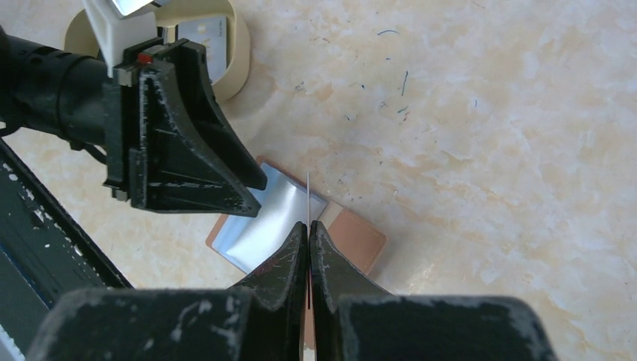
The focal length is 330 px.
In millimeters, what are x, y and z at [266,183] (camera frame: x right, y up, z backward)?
(-45, 0, -281)

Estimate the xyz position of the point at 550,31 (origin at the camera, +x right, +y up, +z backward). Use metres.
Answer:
(0.209, 0.136, -0.289)

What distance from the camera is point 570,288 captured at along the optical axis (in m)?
0.264

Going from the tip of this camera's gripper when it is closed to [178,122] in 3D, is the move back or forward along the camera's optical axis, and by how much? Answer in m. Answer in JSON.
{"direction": "forward", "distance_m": 0.046}

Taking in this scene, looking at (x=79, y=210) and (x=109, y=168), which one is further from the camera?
(x=79, y=210)

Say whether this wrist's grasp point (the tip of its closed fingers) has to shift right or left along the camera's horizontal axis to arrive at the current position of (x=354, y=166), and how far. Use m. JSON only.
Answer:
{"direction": "right", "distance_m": 0.038}

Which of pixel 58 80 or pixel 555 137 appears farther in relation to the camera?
pixel 555 137

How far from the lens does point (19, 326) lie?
1.123 feet

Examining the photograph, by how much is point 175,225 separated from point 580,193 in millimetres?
374

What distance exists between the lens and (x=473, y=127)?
291 mm

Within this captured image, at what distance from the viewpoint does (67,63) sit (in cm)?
19.7

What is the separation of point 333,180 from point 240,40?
6.17 inches

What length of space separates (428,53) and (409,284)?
0.215m

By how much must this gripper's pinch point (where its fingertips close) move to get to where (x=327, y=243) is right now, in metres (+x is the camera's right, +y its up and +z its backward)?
(0.007, -0.001, 0.036)

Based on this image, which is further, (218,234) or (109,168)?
(218,234)

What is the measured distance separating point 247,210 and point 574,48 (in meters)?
0.315

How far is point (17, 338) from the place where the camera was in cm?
34.1

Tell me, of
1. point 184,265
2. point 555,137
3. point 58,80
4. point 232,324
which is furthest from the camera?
point 184,265

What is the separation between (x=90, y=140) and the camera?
0.208 m

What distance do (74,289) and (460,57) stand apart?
45.9 cm

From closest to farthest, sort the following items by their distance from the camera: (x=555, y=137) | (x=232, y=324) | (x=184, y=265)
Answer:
1. (x=232, y=324)
2. (x=555, y=137)
3. (x=184, y=265)

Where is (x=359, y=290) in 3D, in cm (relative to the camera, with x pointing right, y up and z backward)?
(0.9, -2.5, -7.5)

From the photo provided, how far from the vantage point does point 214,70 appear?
329 mm

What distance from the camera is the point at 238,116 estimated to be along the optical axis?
33.2 centimetres

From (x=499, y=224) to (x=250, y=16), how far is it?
0.318 m

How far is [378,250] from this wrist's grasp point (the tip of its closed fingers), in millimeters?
115

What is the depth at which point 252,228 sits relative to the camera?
0.985 ft
